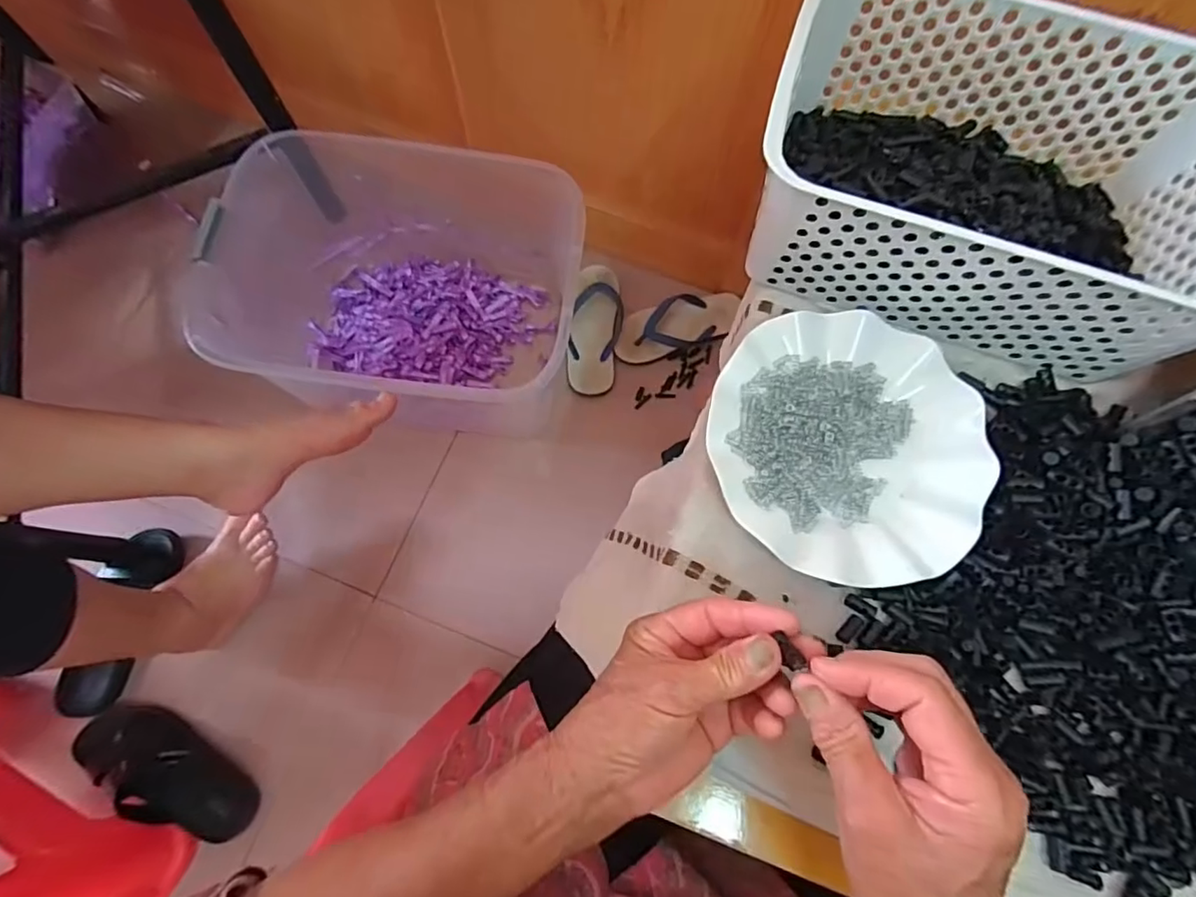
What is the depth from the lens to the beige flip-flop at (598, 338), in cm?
93.7
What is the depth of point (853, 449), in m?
0.360
